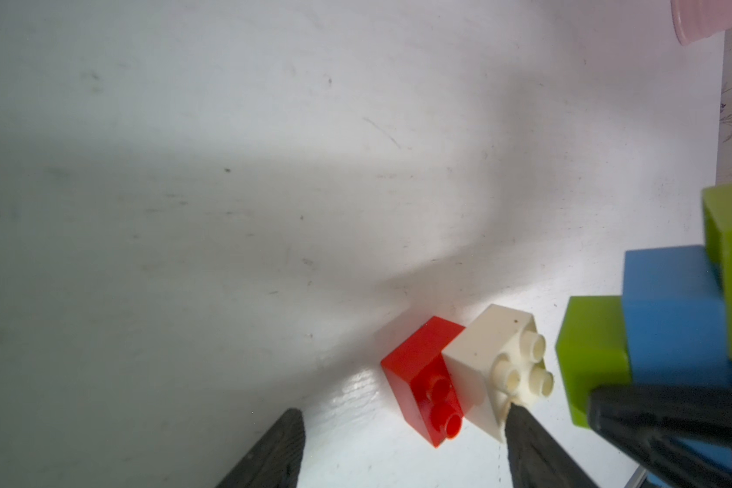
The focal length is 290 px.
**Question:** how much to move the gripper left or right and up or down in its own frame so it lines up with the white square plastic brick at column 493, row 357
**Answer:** 2.7 cm right, 2.0 cm up

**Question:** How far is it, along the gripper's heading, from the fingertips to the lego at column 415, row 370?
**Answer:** 1.0 cm

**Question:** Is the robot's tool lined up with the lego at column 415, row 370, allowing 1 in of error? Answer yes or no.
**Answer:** Yes

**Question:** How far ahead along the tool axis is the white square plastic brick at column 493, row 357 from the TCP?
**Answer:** 0.7 cm

